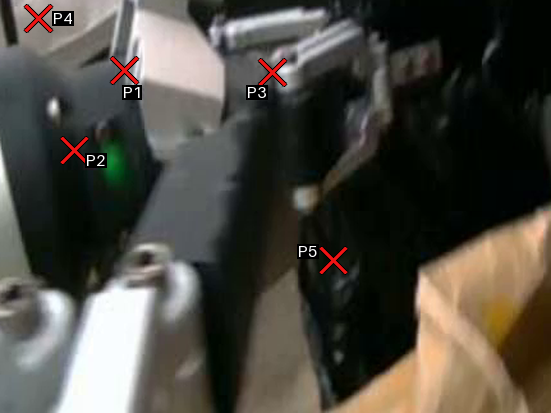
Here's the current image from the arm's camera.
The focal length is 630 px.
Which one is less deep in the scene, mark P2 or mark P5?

Mark P2

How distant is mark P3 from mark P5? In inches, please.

3.8 inches

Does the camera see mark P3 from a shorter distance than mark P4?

Yes

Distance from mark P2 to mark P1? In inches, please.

1.1 inches

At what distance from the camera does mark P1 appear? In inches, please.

9.3 inches

